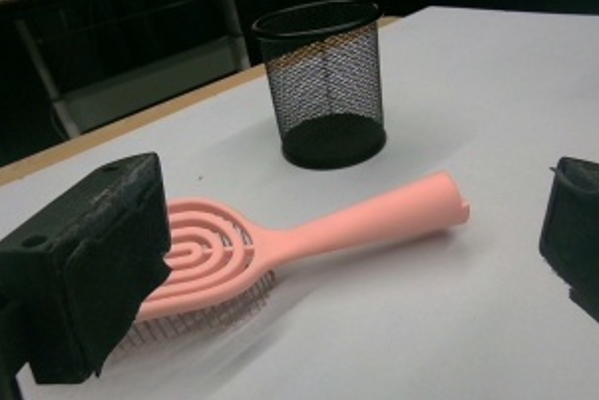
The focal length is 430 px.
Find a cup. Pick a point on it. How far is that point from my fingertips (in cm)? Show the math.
Where the fingertips would meet: pixel (363, 217), depth ≈ 11.2 cm
Cup: pixel (317, 38), depth ≈ 26.2 cm
Forward = object depth - fingertip depth = 26.2 - 11.2 = 15.0 cm
Right of the fingertips ≈ -1.4 cm
Down from the fingertips ≈ -10.0 cm
Total distance = √(forward² + right² + down²) = √(15.0² + (-1.4)² + (-10.0)²) = 18.1 cm
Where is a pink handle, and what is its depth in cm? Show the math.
Position in the image: (422, 207)
Edge pixels: (269, 249), (459, 195)
Apparent size = √((459 - 269)² + (249 - 195)²) = 198 px
Real size ≈ 9.8 cm
Distance = focal length · real size / apparent size = 430 · 9.8 / 198 = 21.3 cm
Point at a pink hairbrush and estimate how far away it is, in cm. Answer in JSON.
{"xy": [225, 253], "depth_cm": 20.7}
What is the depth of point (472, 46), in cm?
50.3
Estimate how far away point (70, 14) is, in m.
1.52
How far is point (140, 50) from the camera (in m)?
1.73
